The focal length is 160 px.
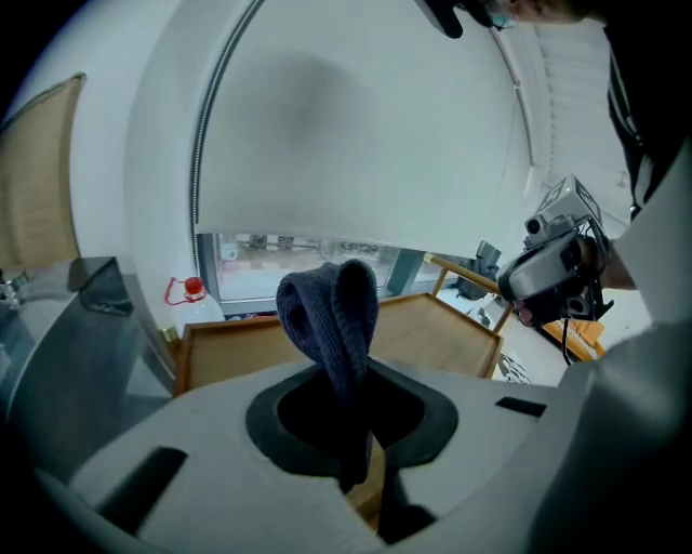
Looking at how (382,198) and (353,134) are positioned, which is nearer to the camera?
(353,134)

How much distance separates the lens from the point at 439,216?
2.256 ft

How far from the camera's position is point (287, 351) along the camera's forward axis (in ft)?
0.742

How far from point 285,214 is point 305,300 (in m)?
0.358

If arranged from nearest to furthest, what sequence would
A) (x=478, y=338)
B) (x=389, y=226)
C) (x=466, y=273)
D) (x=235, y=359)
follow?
(x=235, y=359) → (x=478, y=338) → (x=466, y=273) → (x=389, y=226)

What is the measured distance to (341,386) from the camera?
0.242ft

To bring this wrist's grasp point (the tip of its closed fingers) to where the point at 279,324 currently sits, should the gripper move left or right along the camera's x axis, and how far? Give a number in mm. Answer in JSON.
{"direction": "left", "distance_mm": 122}

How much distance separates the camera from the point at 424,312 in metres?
0.438

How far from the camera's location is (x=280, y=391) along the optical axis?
2.41 inches

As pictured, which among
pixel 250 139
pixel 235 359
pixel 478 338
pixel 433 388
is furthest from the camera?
pixel 478 338

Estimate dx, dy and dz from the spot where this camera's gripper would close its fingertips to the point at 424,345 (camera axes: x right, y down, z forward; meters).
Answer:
(0.159, 0.098, 0.199)

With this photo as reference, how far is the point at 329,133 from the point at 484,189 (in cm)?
114.3

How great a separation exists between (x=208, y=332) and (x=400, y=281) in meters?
0.893

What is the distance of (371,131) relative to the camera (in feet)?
1.213

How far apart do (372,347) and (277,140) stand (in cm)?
47.6

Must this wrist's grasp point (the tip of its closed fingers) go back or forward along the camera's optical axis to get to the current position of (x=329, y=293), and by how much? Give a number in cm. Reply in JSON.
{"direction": "back", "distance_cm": 2.5}

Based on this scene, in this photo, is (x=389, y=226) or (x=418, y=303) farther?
(x=389, y=226)

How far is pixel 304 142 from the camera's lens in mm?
316

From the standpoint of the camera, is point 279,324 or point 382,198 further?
point 382,198

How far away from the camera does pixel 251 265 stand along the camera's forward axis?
78.7 centimetres

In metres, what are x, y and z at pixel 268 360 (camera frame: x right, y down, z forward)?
(-0.107, 0.122, 0.201)

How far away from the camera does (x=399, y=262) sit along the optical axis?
91.7cm

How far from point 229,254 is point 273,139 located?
633mm

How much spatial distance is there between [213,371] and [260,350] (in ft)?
0.234

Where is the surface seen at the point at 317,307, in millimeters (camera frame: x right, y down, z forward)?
(-14, 17, 81)

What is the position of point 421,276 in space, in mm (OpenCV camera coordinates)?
(612, 18, 1244)

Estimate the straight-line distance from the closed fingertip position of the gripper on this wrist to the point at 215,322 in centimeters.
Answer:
23.2
